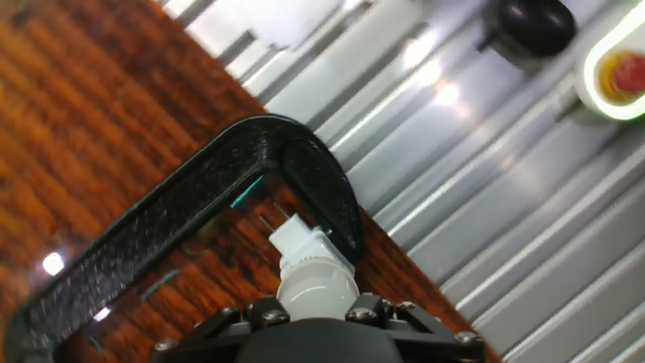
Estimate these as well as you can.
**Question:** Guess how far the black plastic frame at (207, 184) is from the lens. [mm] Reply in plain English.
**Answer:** 338 millimeters or so.

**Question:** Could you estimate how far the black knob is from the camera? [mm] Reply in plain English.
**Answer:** Estimated at 317 millimeters.

